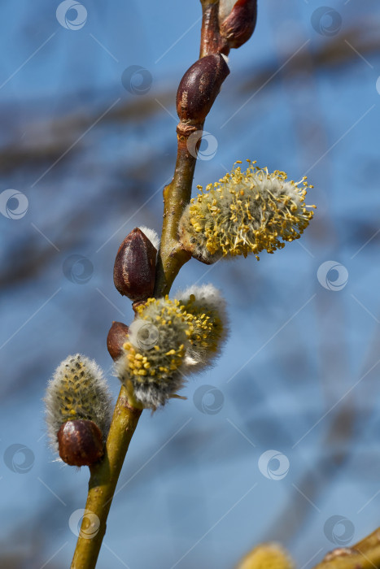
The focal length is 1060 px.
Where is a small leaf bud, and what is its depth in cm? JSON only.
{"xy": [200, 88], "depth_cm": 18.6}
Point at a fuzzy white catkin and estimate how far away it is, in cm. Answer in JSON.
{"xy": [77, 396], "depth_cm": 18.8}
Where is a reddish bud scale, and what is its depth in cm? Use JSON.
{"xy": [135, 267], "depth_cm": 18.3}
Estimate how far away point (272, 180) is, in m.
0.19
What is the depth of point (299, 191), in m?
0.20
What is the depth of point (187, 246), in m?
0.19
